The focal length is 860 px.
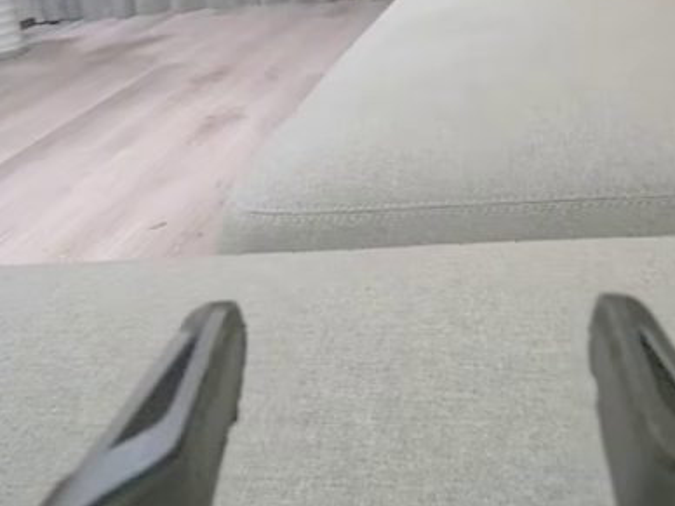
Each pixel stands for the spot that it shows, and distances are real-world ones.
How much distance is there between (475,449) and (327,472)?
50mm

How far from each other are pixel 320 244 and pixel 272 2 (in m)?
3.353

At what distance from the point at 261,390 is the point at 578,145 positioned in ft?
1.268

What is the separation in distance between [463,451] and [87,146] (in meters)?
1.950

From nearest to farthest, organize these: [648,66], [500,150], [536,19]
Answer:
[500,150] → [648,66] → [536,19]

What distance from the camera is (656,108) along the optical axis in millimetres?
652

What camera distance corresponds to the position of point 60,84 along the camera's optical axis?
2788 mm

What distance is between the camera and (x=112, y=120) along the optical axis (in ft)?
7.516

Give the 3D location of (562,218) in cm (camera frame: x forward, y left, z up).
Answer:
(59.1, -15.8, 2.4)

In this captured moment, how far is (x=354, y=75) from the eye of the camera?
888mm

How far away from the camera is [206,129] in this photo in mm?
2110

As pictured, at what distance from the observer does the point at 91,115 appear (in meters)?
2.388

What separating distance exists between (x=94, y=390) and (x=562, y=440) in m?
0.186

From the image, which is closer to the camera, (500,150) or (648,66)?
(500,150)

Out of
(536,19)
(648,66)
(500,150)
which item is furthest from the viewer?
(536,19)

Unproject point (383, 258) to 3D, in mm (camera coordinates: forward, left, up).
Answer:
(453, -25, -3)

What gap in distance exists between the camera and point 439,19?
3.462 ft

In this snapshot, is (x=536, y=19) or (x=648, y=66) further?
(x=536, y=19)

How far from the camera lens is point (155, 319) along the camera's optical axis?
0.412 metres

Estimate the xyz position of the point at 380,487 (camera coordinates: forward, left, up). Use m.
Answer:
(0.272, -0.014, -0.075)

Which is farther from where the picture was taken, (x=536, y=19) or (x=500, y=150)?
(x=536, y=19)

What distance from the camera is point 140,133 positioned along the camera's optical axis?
2.157 m

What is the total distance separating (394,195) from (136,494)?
561 mm
